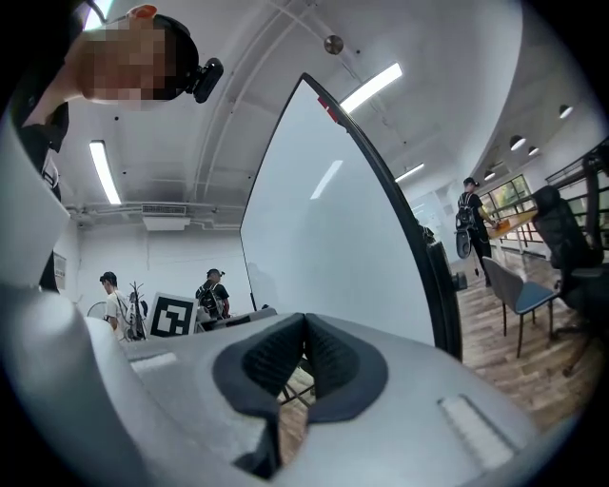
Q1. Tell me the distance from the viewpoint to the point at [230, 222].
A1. I'd estimate 339.4 cm.

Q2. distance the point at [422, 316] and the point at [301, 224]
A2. That's roughly 34.4 cm.

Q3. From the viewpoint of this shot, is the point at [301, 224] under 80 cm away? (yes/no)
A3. yes

